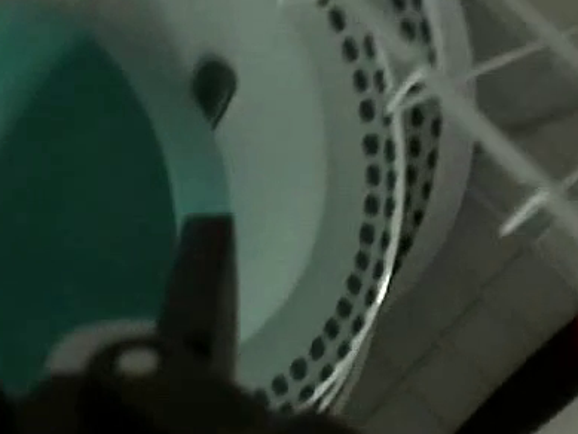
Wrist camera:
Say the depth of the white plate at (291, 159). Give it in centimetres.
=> Roughly 42.8 cm.
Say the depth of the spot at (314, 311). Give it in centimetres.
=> Roughly 43.7 cm.
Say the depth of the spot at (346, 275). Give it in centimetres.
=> Roughly 42.3 cm.
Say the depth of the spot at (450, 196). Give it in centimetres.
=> Roughly 45.9 cm.
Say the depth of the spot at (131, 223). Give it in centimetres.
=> Roughly 44.5 cm.
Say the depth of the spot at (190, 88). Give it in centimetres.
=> Roughly 43.1 cm.
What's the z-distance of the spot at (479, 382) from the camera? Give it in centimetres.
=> Roughly 51.3 cm.
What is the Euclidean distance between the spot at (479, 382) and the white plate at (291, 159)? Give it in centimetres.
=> Roughly 15.7 cm.
